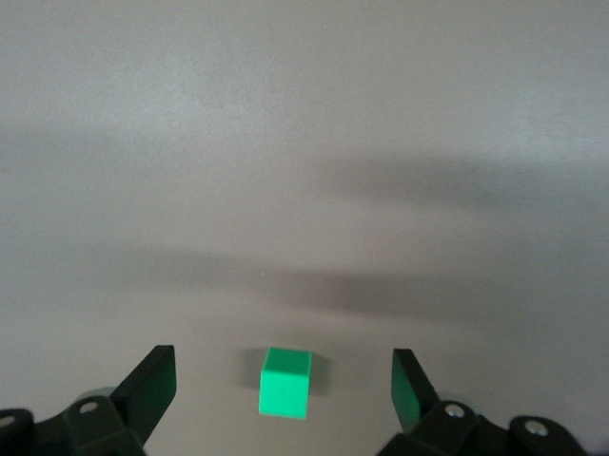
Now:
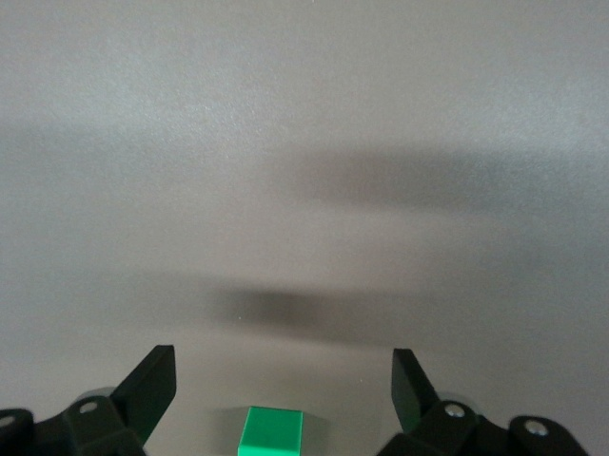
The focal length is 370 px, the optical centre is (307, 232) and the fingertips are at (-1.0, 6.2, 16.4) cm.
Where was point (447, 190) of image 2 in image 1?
[452, 191]
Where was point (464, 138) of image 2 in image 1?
[467, 146]
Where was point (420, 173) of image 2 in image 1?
[426, 177]
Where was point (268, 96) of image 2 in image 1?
[289, 99]
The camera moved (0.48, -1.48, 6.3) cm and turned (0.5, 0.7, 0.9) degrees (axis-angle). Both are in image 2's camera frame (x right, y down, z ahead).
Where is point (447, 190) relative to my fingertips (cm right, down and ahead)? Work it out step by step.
Match in image 1: (452, 191)
Lens distortion: small
With the camera's turn undone = (452, 191) rotated by (-0.5, -0.7, -0.9) degrees = (446, 192)
Disparity in y = 192 − 190 = 2 px, too small to triangulate
Estimated depth ≈ 19.9 cm
Right of the camera = (x − centre x) × depth / focal length = (447 − 307) × 19.9 / 370 = 7.5 cm
Down from the camera = (y − centre y) × depth / focal length = (190 − 232) × 19.9 / 370 = -2.3 cm
From the fingertips = (right, down, depth) − fingertips = (7.5, -2.3, 19.9) − (-1.0, 6.2, 16.4) = (8.5, -8.5, 3.5) cm
Between the fingers? no
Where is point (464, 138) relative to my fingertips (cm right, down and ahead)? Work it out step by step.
Match in image 1: (467, 146)
Lens distortion: small
With the camera's turn undone = (467, 146) rotated by (-0.5, -0.7, -0.9) degrees = (460, 147)
Disparity in y = 147 − 138 = 9 px, too small to triangulate
Estimated depth ≈ 19.2 cm
Right of the camera = (x − centre x) × depth / focal length = (464 − 307) × 19.2 / 370 = 8.1 cm
Down from the camera = (y − centre y) × depth / focal length = (138 − 232) × 19.2 / 370 = -4.9 cm
From the fingertips = (right, down, depth) − fingertips = (8.1, -4.9, 19.2) − (-1.0, 6.2, 16.4) = (9.1, -11.1, 2.8) cm
Between the fingers? no
